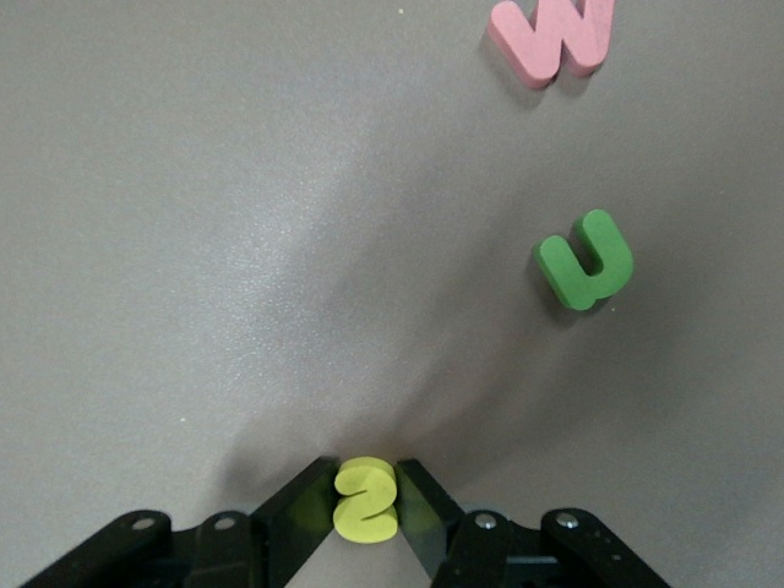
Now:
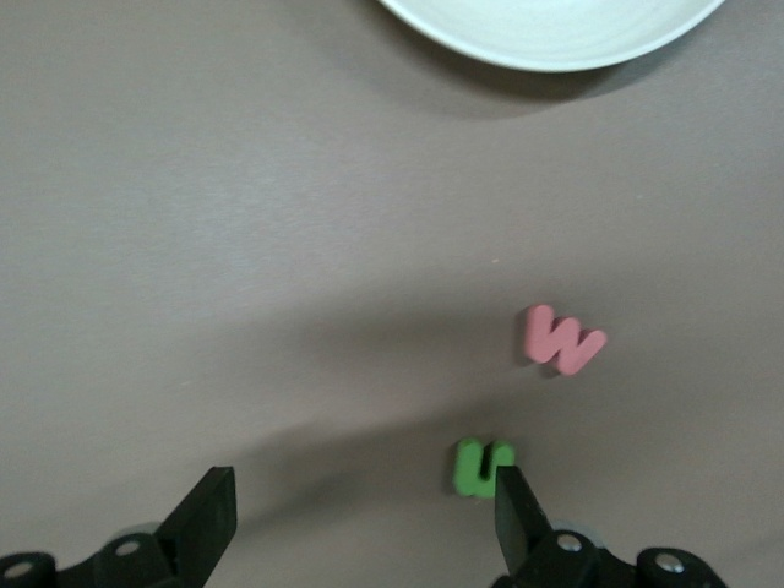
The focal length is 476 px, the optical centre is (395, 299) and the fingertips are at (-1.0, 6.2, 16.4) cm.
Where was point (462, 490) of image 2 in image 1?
[578, 305]
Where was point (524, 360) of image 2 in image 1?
[532, 93]
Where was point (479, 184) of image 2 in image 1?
out of view
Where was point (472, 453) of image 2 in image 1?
[558, 252]
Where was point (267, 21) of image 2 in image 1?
out of view
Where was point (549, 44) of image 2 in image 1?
out of view
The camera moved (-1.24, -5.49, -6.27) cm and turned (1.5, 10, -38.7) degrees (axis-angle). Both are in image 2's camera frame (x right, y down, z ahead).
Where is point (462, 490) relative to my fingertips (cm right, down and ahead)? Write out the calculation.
Same point in image 1: (578, 305)
Lens distortion: small
With the camera's turn undone = (578, 305) rotated by (-1.5, -10, 38.7) degrees = (449, 398)
Disparity in y = 398 - 490 = -92 px
Pixels from centre = 398 - 299 = 99 px
Depth = (focal length × move down - pixels from centre × move ahead) / disparity = (476 × (-5.49) - 99 × (-6.27)) / (-92) = (-2613.24 - (-620.73)) / (-92) = -1992.51 / (-92) = 21.7 cm
Right of the camera = (x - centre x) × depth / focal length = (462 - 395) × 21.7 / 476 = 3.1 cm
Down from the camera = (y - centre y) × depth / focal length = (490 - 299) × 21.7 / 476 = 8.7 cm
Offset = (right, down, depth) - fingertips = (3.1, 8.7, 21.7) - (-1.0, 6.2, 16.4) = (4.1, 2.5, 5.3) cm
Between the fingers? no
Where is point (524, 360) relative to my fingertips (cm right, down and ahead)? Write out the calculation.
Same point in image 1: (532, 93)
Lens distortion: small
With the camera's turn undone = (532, 93) rotated by (-1.5, -10, 38.7) degrees = (538, 214)
Disparity in y = 214 - 360 = -146 px
Pixels from centre = 214 - 299 = -85 px
Depth = (focal length × move down - pixels from centre × move ahead) / disparity = (476 × (-5.49) - (-85) × (-6.27)) / (-146) = (-2613.24 - 532.95) / (-146) = -3146.19 / (-146) = 21.5 cm
Right of the camera = (x - centre x) × depth / focal length = (524 - 395) × 21.5 / 476 = 5.8 cm
Down from the camera = (y - centre y) × depth / focal length = (360 - 299) × 21.5 / 476 = 2.8 cm
Offset = (right, down, depth) - fingertips = (5.8, 2.8, 21.5) - (-1.0, 6.2, 16.4) = (6.8, -3.4, 5.1) cm
Between the fingers? no
